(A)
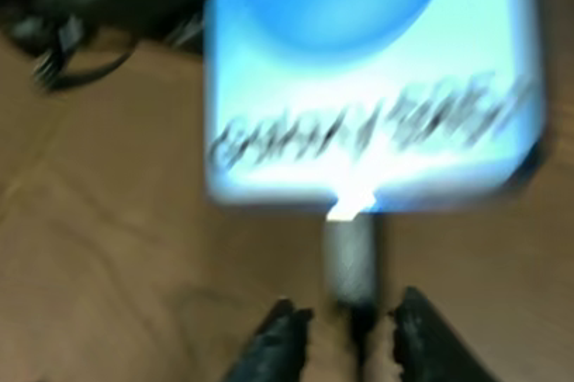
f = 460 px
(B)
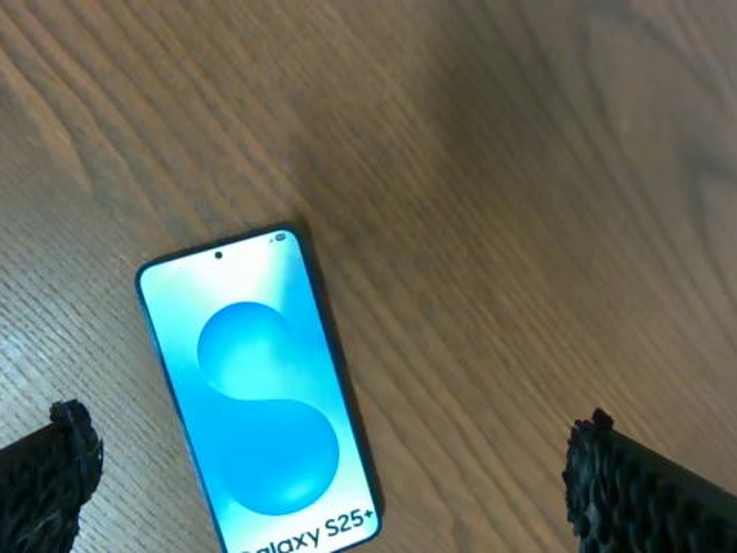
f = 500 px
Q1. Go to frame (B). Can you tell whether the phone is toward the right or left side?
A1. left

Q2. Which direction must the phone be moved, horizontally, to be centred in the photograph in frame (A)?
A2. left

